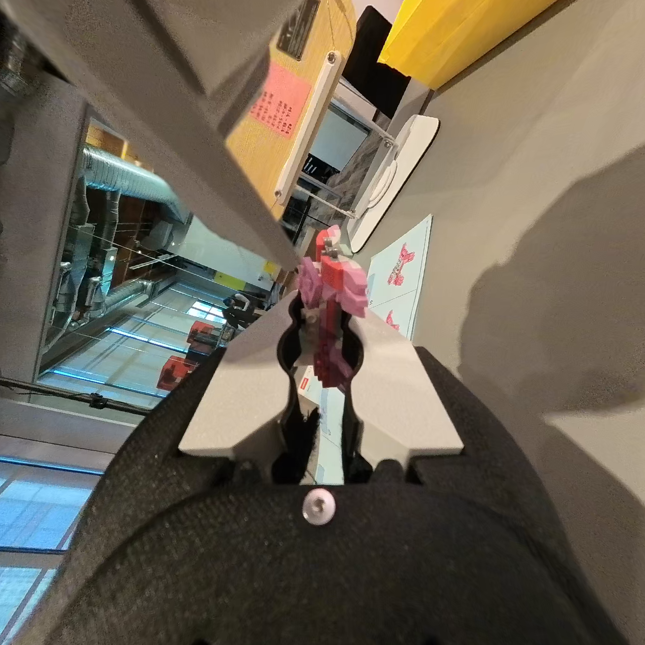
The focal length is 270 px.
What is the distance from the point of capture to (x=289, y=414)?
72mm

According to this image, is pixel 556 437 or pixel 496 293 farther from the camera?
pixel 496 293

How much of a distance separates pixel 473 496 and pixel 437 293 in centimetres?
22.6

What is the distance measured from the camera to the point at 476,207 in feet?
0.82

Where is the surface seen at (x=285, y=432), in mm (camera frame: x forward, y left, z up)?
(71, 10, -29)

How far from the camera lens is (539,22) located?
26.6 centimetres

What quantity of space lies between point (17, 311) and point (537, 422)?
374.1 centimetres

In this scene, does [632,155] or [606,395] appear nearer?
[606,395]

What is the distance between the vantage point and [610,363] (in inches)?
5.11

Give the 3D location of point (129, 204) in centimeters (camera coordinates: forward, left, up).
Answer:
(475.6, 338.6, 208.1)

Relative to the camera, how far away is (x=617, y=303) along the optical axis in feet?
0.44

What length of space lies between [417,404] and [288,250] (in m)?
0.06

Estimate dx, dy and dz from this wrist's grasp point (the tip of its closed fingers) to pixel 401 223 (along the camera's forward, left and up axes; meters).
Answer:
(0.225, -0.110, 0.123)

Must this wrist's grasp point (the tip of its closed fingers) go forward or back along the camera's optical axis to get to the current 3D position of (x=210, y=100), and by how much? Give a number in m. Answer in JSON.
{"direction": "back", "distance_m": 0.094}

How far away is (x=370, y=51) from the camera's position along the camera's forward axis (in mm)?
2211

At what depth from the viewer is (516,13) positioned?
274mm

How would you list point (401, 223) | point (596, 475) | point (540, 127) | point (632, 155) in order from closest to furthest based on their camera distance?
point (596, 475) < point (632, 155) < point (540, 127) < point (401, 223)

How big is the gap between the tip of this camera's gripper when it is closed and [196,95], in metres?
0.10

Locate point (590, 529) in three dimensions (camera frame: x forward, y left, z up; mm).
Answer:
(117, -116, -89)

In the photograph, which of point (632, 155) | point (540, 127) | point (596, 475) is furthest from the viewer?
point (540, 127)

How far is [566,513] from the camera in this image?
12.5cm

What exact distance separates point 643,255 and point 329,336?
0.16 meters

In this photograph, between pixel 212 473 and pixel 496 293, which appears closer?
pixel 212 473

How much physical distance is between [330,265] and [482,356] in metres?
0.15

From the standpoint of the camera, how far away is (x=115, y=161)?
3.45 m

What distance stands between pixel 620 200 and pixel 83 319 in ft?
16.73

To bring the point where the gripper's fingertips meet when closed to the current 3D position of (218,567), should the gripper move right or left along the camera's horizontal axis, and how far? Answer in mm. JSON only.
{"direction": "left", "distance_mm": 17}
